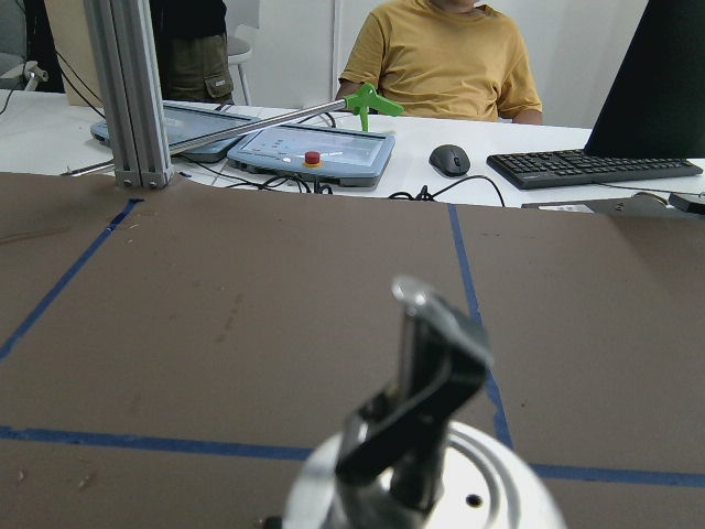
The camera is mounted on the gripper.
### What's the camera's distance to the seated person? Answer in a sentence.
The camera is separated from the seated person by 143.7cm.

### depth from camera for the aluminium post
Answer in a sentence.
The aluminium post has a depth from the camera of 59.0cm.

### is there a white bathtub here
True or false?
false

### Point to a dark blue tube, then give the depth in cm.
I don't see the dark blue tube anywhere in the frame.

